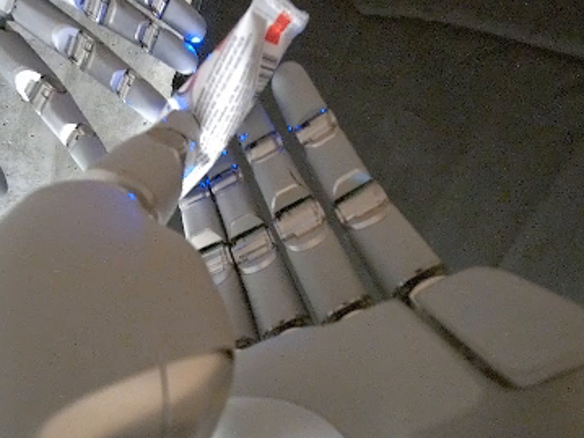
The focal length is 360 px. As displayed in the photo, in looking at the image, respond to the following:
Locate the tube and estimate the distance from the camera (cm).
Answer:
(228,77), 12.5 cm

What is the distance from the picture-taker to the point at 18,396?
3.6cm

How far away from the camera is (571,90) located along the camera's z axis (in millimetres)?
401

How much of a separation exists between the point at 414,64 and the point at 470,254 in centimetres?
22.6

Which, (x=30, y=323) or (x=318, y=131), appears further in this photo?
(x=318, y=131)

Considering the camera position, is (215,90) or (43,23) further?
(43,23)

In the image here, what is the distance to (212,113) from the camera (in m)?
0.128

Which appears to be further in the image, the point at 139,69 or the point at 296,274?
the point at 139,69

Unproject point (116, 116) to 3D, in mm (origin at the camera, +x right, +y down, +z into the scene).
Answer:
(-392, -209, 769)

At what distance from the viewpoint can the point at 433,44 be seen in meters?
0.477

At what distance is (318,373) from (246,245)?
0.064 m

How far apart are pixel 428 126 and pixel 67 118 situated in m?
0.416

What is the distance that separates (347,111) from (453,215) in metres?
0.197

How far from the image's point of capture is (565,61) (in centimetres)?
40.5

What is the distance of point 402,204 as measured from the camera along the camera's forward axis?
0.499m

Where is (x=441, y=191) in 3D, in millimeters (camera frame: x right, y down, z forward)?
(176, -29, 471)

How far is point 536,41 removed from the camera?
1.373 ft

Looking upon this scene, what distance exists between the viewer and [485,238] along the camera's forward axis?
443mm
